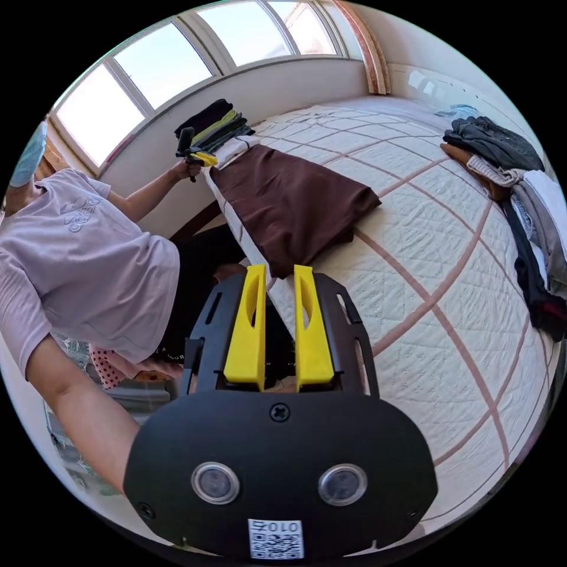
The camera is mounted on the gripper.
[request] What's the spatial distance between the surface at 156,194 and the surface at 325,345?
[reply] roughly 73.1 centimetres
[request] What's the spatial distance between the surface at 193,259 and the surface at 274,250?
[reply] roughly 39.4 centimetres
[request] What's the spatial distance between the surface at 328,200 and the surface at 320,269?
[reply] roughly 13.8 centimetres
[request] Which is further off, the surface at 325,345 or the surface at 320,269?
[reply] the surface at 320,269
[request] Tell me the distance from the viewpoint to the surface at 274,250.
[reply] roughly 24.2 centimetres
